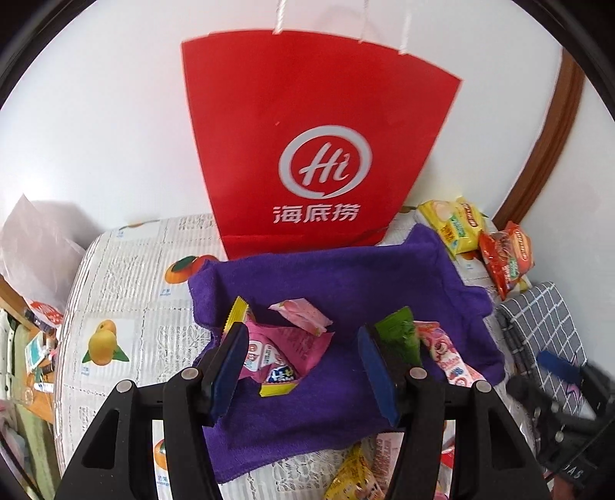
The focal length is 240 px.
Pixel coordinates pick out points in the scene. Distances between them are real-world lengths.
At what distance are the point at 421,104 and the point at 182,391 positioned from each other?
24.5 centimetres

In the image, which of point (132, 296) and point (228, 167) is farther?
point (132, 296)

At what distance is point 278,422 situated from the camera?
0.187 meters

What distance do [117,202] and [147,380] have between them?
298 mm

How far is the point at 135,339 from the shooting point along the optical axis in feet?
0.741

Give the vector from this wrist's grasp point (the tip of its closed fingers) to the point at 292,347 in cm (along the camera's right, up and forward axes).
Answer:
(-0.9, -3.7, 7.2)

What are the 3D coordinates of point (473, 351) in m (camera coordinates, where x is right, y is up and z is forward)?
(0.225, -0.111, 0.236)

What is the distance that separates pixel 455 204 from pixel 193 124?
1.403ft

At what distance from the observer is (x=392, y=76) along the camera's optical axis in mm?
126

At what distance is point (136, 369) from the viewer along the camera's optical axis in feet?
0.669

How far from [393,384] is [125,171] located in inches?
16.08

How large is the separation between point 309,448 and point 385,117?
0.286m

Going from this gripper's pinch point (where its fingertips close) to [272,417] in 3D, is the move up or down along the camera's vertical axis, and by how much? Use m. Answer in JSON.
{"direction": "down", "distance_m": 0.108}

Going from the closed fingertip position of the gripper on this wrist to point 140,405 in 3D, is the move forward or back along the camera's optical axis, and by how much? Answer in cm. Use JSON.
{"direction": "back", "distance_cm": 7.3}

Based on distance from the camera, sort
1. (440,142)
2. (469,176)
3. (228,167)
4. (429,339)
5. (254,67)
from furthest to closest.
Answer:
(469,176) > (440,142) > (429,339) > (228,167) > (254,67)

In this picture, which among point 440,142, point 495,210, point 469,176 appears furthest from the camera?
point 495,210

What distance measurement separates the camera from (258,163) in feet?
0.618

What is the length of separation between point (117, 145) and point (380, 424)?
471 mm

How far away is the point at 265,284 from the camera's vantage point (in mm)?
275

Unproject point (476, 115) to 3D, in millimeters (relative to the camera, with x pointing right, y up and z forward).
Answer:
(307, 268, 265)

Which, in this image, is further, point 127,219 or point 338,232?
point 127,219

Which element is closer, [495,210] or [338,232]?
[338,232]

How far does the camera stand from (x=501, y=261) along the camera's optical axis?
0.994 ft

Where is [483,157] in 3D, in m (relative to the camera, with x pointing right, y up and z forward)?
(0.376, 0.228, 0.342)

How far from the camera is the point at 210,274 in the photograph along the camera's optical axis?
10.00 inches

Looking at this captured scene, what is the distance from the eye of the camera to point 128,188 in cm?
29.0

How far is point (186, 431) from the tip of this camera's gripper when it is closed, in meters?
0.090
